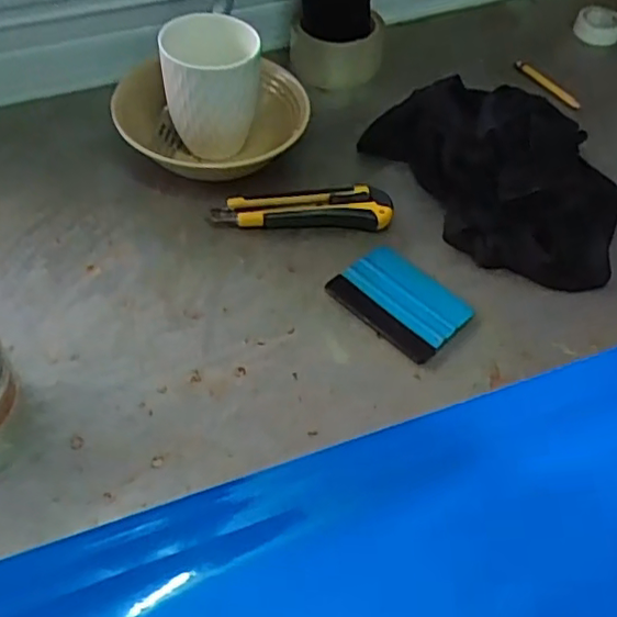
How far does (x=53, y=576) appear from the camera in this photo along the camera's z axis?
1.217 ft

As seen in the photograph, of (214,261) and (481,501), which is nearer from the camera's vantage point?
(481,501)

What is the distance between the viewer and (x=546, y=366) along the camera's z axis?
50.6cm

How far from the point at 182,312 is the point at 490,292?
24.2cm

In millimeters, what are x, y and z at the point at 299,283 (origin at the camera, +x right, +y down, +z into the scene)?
(-7, -20, 537)

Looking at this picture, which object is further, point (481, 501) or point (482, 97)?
point (482, 97)

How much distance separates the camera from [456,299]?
20.70 inches

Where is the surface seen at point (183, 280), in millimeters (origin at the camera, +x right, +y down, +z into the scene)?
(-97, -22, 525)

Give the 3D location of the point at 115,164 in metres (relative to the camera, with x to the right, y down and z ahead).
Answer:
(-0.171, -0.128, 0.597)

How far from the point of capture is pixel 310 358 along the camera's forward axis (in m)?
0.489

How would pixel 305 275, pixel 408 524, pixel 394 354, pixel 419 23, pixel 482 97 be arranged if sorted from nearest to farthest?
pixel 408 524
pixel 394 354
pixel 305 275
pixel 482 97
pixel 419 23

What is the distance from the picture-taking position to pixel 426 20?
0.831m

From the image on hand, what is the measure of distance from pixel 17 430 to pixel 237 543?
164 mm

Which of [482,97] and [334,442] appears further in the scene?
[482,97]

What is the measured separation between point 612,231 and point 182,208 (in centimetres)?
37.5

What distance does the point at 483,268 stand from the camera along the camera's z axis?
0.555m

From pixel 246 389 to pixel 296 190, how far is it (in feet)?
0.646

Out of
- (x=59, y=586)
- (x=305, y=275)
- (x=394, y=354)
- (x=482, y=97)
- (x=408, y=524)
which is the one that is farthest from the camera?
(x=482, y=97)

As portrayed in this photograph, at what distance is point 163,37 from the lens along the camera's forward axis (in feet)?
1.742

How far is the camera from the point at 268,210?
0.562m

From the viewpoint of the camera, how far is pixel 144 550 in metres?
0.385

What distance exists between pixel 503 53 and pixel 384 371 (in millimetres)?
635

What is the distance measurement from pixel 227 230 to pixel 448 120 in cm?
21.7
